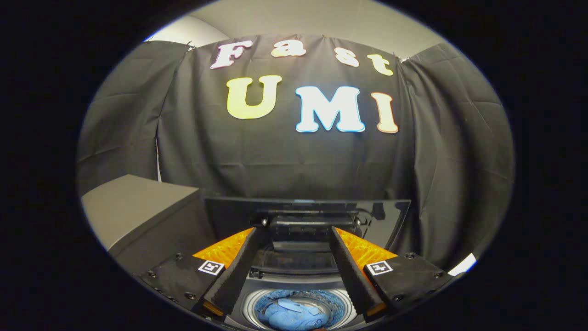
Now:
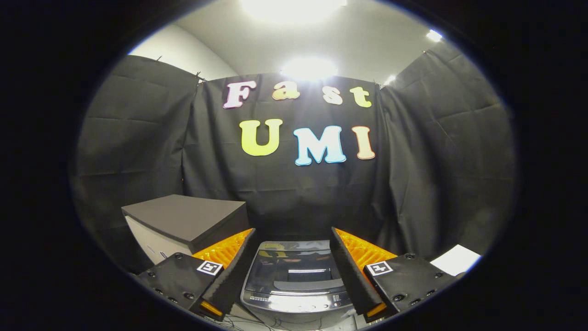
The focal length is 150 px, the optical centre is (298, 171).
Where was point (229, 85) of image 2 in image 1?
[221, 47]
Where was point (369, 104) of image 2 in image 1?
[390, 72]
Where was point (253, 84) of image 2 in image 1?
[249, 43]
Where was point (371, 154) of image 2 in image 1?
[394, 128]
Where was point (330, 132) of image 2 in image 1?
[344, 93]
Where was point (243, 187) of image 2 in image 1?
[226, 160]
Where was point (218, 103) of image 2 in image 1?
[205, 65]
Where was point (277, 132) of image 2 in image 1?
[273, 90]
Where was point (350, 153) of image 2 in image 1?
[369, 122]
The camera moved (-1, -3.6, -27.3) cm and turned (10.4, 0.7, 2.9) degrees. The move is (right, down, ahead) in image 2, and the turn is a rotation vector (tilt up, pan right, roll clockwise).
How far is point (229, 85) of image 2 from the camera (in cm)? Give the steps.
In image 1: (221, 47)
Lens distortion: too large to triangulate
Depth ≈ 103.7 cm
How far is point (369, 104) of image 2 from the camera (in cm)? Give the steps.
In image 1: (390, 72)
Lens distortion: too large to triangulate
Depth ≈ 115.2 cm
